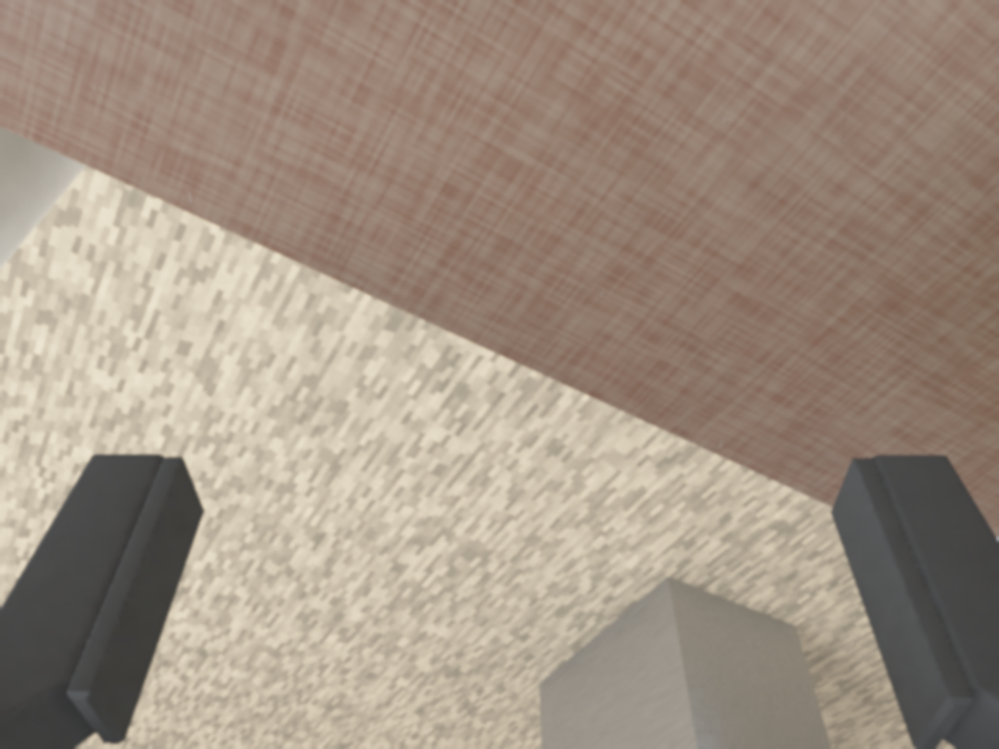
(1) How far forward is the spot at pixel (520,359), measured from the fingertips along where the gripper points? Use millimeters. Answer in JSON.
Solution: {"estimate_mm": 175}
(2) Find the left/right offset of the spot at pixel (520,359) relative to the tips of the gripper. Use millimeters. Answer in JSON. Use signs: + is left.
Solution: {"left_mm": -4}
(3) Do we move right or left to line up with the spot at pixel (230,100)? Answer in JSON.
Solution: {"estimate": "left"}
